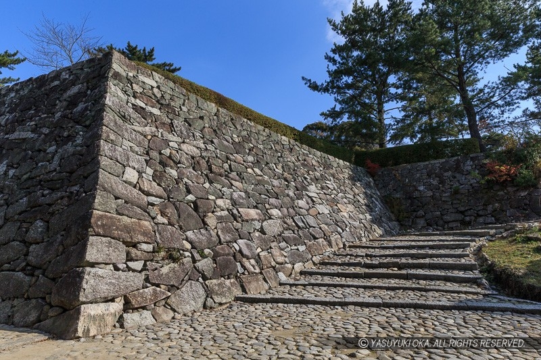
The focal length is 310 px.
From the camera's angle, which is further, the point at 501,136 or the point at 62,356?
the point at 501,136

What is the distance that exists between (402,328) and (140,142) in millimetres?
4542

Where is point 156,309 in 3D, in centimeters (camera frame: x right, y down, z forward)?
(-139, 158, 378)

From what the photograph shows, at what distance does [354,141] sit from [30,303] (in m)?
15.6

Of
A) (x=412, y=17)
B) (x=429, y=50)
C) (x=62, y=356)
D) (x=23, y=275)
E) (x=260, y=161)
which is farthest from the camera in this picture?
(x=412, y=17)

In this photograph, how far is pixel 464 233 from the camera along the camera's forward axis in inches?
335

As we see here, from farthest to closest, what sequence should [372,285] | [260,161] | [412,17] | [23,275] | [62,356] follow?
[412,17] → [260,161] → [372,285] → [23,275] → [62,356]

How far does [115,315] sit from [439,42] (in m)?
14.5

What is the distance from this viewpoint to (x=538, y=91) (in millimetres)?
12992

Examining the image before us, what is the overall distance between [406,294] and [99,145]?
5.01 metres

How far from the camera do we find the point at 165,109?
5980mm

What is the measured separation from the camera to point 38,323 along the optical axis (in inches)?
134

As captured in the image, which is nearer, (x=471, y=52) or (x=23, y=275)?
(x=23, y=275)

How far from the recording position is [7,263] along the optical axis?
4145 millimetres

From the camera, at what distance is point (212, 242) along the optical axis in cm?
500

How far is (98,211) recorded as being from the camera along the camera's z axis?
3.82 metres

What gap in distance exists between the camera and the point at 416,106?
1470cm

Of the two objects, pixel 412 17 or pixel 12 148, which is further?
pixel 412 17

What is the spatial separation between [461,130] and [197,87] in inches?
594

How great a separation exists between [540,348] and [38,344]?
4562mm

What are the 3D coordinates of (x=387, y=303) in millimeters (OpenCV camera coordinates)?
(1587, 1674, 4180)

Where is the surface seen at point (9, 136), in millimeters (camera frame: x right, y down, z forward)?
(-4869, -819, 5758)

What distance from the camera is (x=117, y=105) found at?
511 cm
